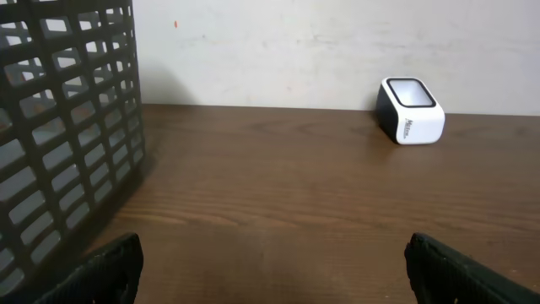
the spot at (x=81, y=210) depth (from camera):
0.26 m.
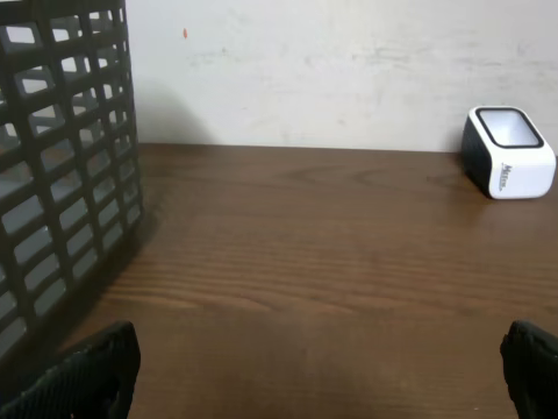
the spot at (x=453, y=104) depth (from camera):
0.53 m.
